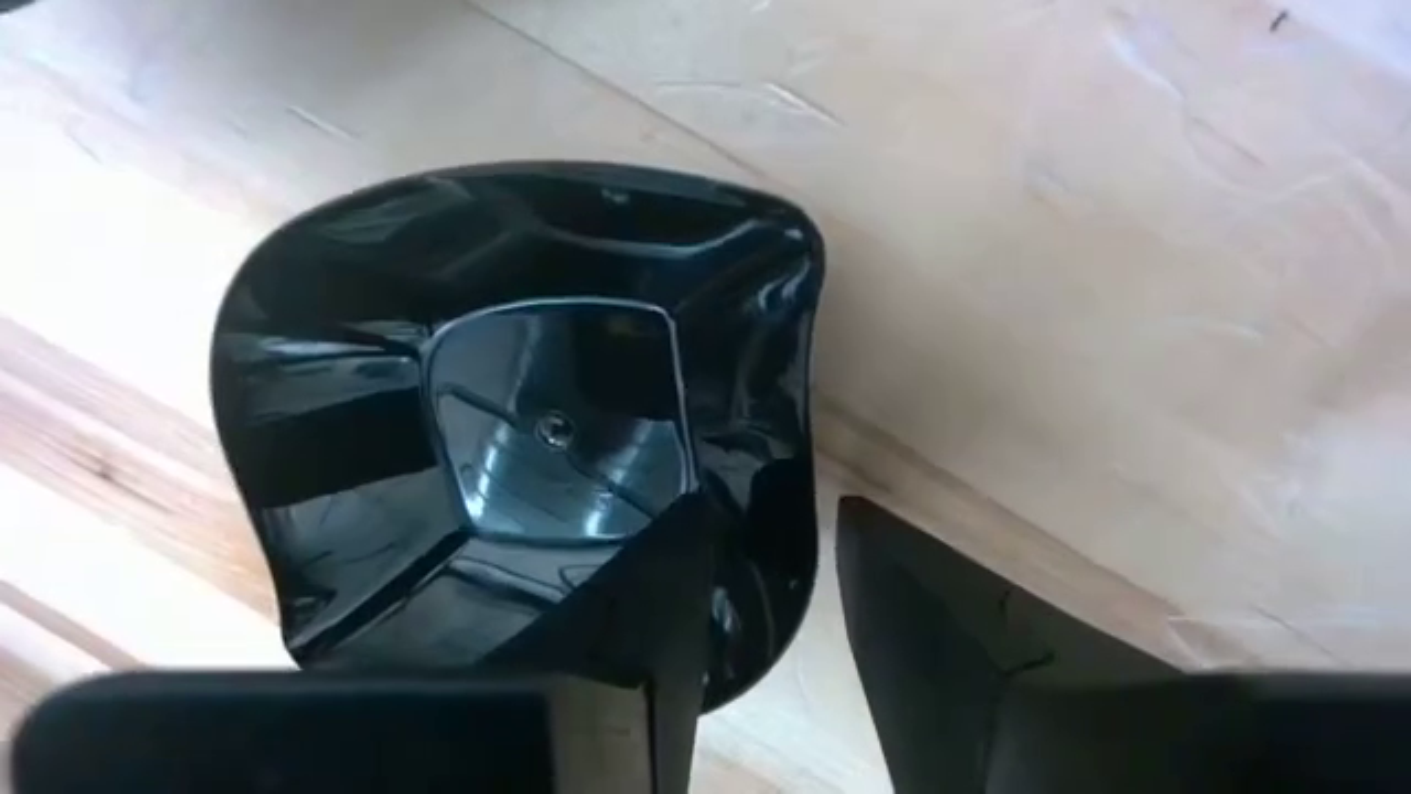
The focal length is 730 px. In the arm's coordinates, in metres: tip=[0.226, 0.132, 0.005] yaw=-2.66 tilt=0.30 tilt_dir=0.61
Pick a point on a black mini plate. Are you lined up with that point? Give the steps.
Black mini plate: pixel (530, 420)
Going straight down, the gripper lands at: (776, 525)
Offset right in the image ≈ -0.037 m
Offset up in the image ≈ 0.015 m
Image right, in the arm's axes = (cos(yaw), sin(yaw)) = (cos(-2.66), sin(-2.66)) = (-0.886, -0.463)
Image up, in the arm's axes = (-sin(yaw), cos(yaw)) = (0.463, -0.886)
Move = offset right * image right + offset up * image up = -0.037 * (-0.886, -0.463) + 0.015 * (0.463, -0.886) = (0.040, 0.004) m
New position = tip + move = (0.226, 0.132) + (0.040, 0.004) = (0.266, 0.136) m
Length of the move = sqrt(0.040^2 + 0.004^2) = 0.040 m
Lined up (within 0.02 m)? 0.040 >= 0.02, so no
